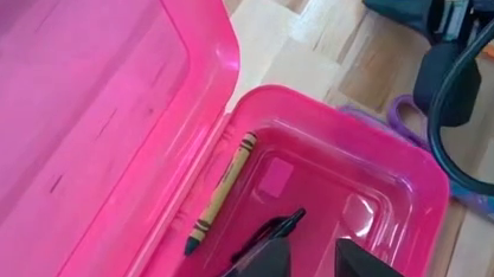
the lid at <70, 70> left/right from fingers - 15.4 centimeters left
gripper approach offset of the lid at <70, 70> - 17.3 centimeters
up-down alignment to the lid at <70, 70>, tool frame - 4.6 centimeters up
